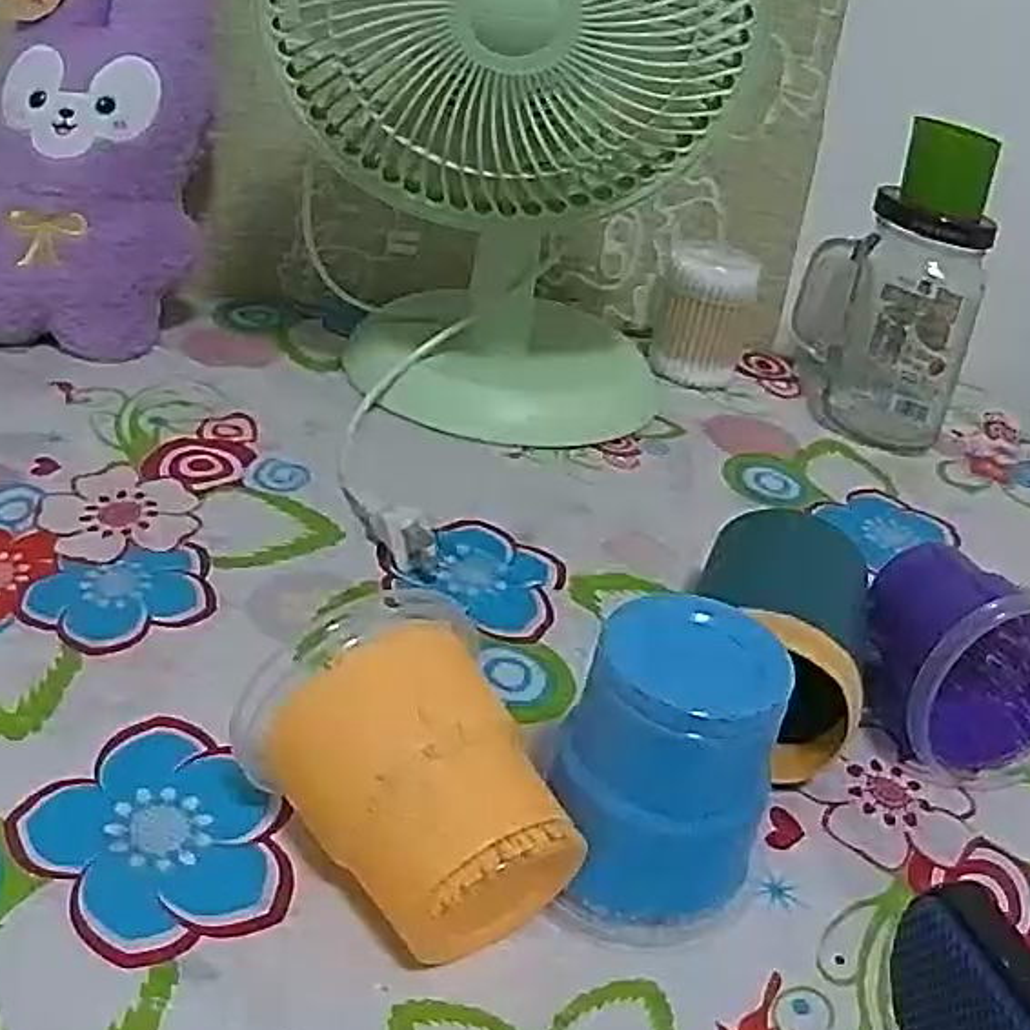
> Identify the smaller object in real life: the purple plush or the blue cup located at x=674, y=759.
blue cup
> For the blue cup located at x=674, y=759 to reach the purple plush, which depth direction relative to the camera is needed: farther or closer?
farther
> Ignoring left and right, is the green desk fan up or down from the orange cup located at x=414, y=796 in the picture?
up
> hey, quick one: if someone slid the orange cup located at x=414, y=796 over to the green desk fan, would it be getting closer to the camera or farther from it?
farther
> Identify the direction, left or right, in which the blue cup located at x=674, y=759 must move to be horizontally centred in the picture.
left
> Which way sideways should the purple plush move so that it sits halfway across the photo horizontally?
right
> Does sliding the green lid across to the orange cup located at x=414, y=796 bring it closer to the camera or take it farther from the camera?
closer
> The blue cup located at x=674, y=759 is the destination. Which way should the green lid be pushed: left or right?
left
